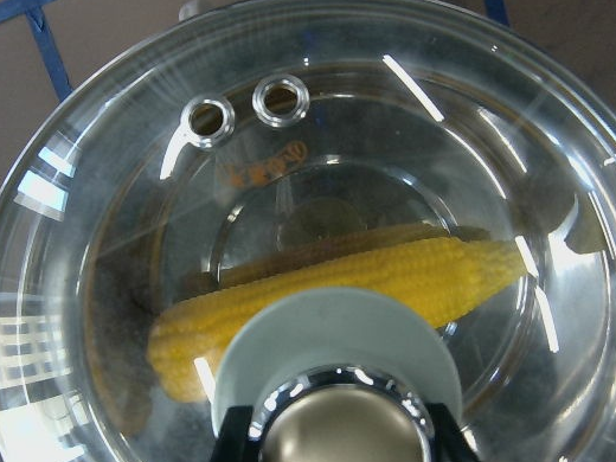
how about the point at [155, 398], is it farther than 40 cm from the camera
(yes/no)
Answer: no
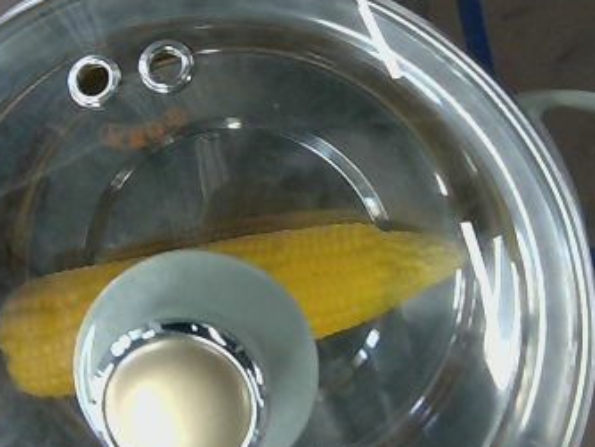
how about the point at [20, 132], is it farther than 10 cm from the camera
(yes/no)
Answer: yes
